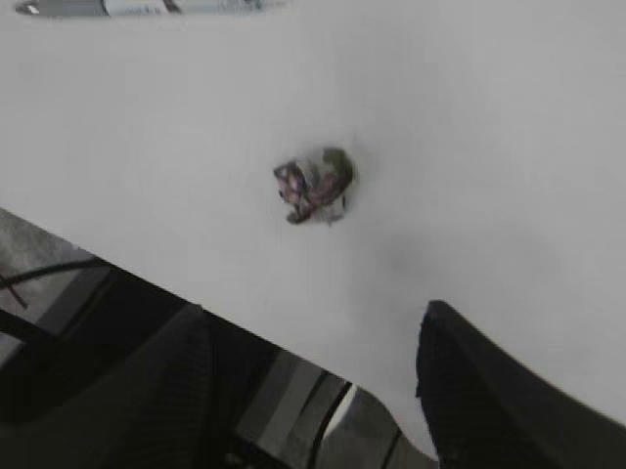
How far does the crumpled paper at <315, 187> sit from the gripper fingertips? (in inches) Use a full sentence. Measured from the fingertips, the crumpled paper at <315, 187> is 5.6 in away.
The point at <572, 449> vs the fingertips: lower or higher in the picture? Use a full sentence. The point at <572, 449> is lower in the picture.
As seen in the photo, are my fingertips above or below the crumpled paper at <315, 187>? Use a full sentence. The fingertips appear below the crumpled paper at <315, 187> in the photo.
